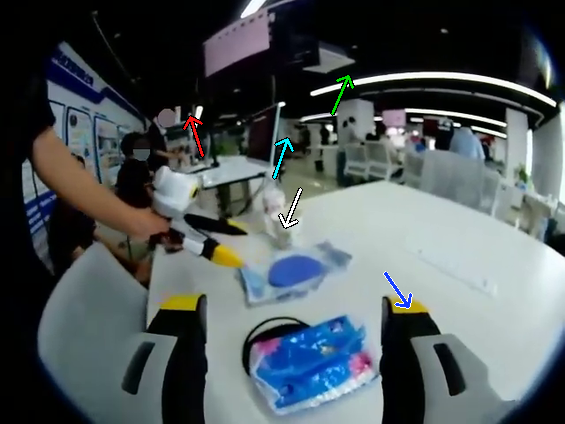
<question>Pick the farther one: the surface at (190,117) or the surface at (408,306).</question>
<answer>the surface at (190,117)</answer>
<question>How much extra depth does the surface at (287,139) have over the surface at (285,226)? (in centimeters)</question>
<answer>458.0cm</answer>
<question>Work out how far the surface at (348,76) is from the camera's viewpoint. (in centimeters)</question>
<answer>348.2cm</answer>
